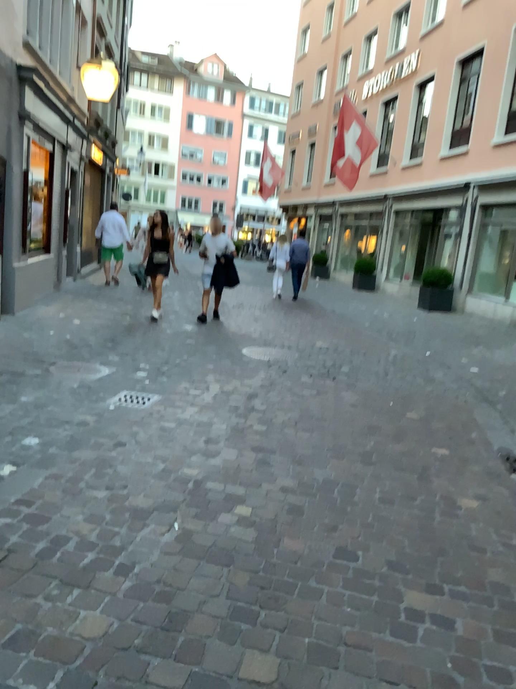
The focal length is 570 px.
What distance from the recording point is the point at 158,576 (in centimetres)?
209

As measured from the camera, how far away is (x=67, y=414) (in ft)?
12.3

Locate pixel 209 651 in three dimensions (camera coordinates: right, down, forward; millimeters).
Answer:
(-145, 958, 1749)

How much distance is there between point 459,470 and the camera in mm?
3459

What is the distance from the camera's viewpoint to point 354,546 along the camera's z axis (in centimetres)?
244

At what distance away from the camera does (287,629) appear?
6.15 feet

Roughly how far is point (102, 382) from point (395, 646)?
128 inches

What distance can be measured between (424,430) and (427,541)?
5.38 ft

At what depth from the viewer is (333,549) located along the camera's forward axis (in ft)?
7.88

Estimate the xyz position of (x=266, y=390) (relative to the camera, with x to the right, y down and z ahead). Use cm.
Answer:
(8, 44, 478)

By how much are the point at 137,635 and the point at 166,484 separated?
109 centimetres

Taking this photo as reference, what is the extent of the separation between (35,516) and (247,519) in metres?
0.91

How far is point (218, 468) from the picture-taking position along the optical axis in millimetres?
3117

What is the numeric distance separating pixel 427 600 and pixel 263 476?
3.76ft

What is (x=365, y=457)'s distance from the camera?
3498 millimetres

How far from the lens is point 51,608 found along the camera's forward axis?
1.86m

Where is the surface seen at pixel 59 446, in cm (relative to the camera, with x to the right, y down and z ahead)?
(-110, 61, 319)
